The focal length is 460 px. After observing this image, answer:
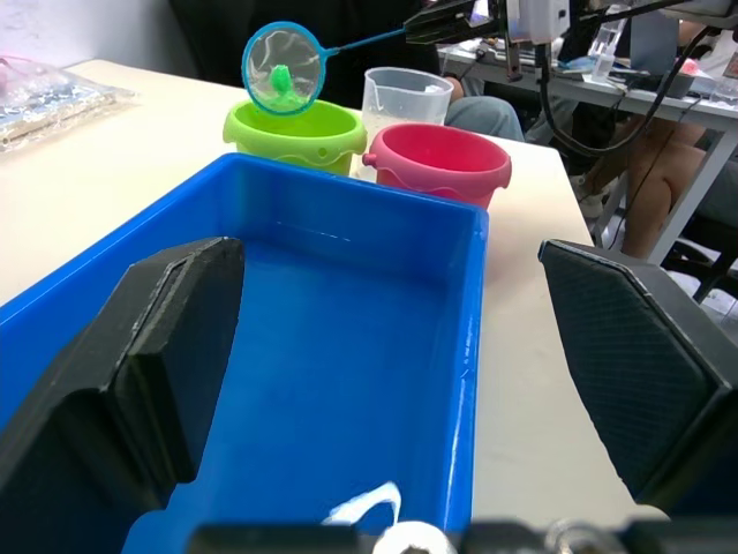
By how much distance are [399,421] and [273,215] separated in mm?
186

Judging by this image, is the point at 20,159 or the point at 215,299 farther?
the point at 20,159

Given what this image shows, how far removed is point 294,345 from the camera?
10.77 inches

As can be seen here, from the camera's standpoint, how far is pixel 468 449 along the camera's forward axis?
15.5 centimetres

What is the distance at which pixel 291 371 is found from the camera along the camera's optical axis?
0.254 m

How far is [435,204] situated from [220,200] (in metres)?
0.151

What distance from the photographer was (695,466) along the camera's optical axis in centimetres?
6.0

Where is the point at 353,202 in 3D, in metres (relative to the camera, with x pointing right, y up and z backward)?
(-0.010, 0.052, -0.325)

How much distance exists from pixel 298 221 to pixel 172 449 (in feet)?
0.939

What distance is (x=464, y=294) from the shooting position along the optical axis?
0.753 feet

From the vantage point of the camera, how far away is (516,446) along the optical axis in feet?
0.786

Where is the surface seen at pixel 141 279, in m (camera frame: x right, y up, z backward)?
(-0.034, -0.001, -0.069)

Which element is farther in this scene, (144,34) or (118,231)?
(144,34)

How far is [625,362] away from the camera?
0.070 metres

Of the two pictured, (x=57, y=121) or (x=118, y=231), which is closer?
(x=118, y=231)

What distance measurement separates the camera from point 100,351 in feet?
0.189

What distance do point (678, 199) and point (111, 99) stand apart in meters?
1.441

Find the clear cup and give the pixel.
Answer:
(406,98)
